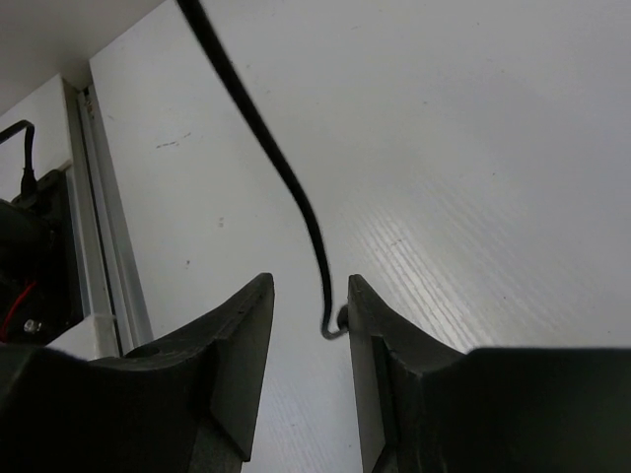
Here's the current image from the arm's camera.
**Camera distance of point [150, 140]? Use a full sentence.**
Point [150, 140] lies at roughly 38.9 centimeters from the camera.

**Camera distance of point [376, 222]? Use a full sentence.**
Point [376, 222] lies at roughly 25.3 centimeters from the camera.

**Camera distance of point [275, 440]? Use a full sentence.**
Point [275, 440] lies at roughly 21.7 centimeters from the camera.

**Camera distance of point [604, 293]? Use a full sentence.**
Point [604, 293] lies at roughly 18.9 centimeters from the camera.

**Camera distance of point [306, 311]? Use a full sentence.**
Point [306, 311] lies at roughly 24.5 centimeters from the camera.

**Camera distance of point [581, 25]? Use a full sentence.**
Point [581, 25] lies at roughly 26.0 centimeters from the camera.

